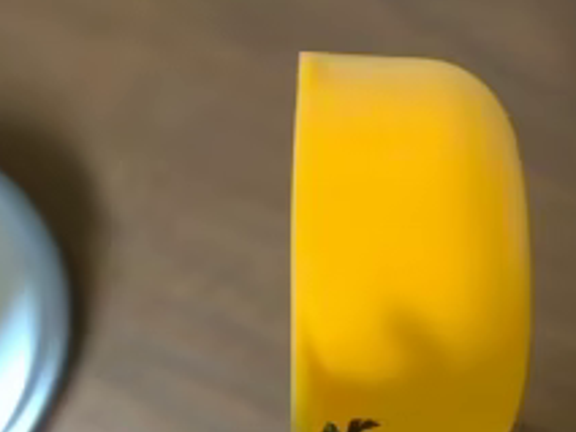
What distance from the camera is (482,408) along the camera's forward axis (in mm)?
117

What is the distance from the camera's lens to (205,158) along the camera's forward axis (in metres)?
0.381

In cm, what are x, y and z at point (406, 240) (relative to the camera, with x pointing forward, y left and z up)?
(11.5, -1.5, -0.3)

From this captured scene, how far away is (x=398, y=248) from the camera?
114 millimetres

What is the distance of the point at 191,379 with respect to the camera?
366 mm

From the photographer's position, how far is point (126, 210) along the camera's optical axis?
377 mm

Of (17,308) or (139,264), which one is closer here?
(17,308)

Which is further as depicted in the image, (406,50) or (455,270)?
(406,50)

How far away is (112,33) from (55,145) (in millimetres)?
56

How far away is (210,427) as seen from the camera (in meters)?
0.363

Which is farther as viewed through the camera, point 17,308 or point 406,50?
point 406,50

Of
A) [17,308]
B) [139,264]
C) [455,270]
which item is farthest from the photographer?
[139,264]

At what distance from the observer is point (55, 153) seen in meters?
0.380

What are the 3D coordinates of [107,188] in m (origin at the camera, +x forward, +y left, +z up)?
(0.378, 0.078, 0.012)

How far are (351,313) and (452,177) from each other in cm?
2.4

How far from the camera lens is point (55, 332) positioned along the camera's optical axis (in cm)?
34.5

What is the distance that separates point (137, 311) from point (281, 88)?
0.114 meters

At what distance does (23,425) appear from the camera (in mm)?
341

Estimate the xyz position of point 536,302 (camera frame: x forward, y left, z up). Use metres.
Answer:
(0.380, -0.106, -0.037)

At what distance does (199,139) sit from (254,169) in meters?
0.027

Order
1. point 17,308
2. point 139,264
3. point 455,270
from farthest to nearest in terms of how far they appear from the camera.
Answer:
point 139,264 > point 17,308 > point 455,270

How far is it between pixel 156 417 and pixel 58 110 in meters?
0.138

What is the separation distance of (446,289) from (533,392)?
10.73 inches
